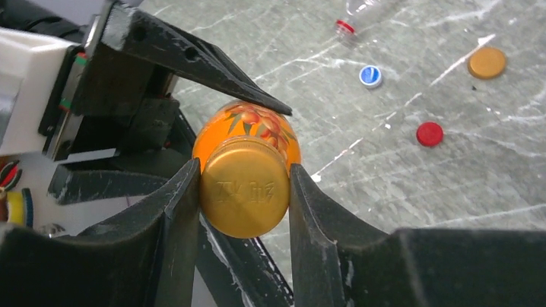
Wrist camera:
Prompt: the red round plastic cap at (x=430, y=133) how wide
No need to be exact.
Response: around 32mm

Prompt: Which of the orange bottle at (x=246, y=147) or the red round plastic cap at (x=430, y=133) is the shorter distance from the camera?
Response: the orange bottle

